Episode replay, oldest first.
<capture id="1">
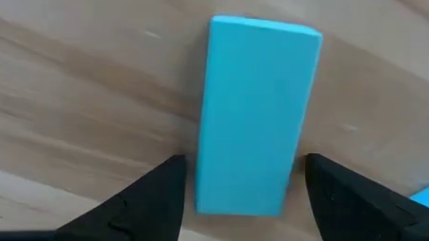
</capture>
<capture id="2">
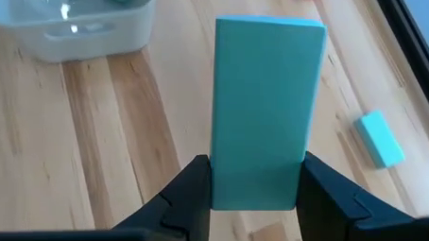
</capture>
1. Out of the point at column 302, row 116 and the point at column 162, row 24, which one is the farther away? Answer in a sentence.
My answer is the point at column 162, row 24.
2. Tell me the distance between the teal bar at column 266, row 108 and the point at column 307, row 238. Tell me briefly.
Looks like 35 millimeters.
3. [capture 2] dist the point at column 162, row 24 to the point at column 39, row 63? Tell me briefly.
Somewhere around 136 millimeters.
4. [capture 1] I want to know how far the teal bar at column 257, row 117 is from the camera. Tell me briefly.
Looks like 90 millimeters.
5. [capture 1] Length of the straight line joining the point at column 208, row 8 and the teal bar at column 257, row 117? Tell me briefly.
Looks like 36 millimeters.
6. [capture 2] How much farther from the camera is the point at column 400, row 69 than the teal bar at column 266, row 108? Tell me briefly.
Roughly 302 millimeters farther from the camera.
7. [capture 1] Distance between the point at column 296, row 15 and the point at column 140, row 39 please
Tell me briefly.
Approximately 48 millimeters.
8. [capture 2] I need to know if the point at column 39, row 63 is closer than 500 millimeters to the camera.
Yes
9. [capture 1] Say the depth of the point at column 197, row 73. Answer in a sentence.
The camera is 99 millimeters from the point at column 197, row 73.
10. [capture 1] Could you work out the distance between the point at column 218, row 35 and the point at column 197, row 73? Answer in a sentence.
That's roughly 21 millimeters.
